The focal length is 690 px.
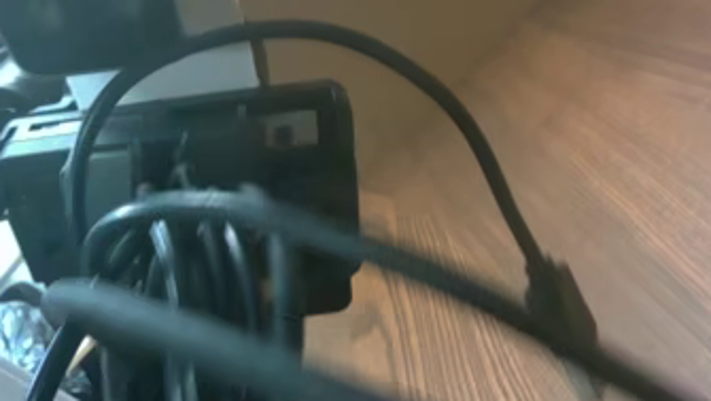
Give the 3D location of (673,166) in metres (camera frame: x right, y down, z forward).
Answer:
(0.231, -0.024, 0.526)

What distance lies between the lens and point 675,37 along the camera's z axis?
2.071ft

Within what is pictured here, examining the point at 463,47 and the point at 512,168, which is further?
the point at 463,47

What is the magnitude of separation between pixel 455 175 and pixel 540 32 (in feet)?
0.701

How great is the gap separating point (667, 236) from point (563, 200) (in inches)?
4.76

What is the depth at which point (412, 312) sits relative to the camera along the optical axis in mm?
658

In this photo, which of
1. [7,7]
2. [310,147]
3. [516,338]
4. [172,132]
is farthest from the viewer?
[516,338]

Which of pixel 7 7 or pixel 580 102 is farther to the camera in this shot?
pixel 580 102

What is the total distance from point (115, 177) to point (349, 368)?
0.546 meters

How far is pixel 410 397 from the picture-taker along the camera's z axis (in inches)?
22.76

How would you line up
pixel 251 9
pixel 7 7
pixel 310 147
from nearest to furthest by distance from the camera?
pixel 7 7
pixel 310 147
pixel 251 9

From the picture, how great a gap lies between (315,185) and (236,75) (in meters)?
0.039

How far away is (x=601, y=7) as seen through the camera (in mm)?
767

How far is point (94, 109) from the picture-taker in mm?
170

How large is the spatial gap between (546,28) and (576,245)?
0.376 m

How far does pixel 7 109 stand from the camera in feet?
0.837

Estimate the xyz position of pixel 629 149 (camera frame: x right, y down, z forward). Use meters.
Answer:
(0.218, -0.040, 0.577)

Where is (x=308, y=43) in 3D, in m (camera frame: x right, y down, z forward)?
(-0.063, -0.202, 0.894)

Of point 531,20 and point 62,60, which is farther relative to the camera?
point 531,20

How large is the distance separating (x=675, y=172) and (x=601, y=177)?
0.068m

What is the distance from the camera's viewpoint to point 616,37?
70.5 centimetres

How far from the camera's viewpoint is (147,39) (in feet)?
0.534

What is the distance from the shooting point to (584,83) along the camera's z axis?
697 millimetres
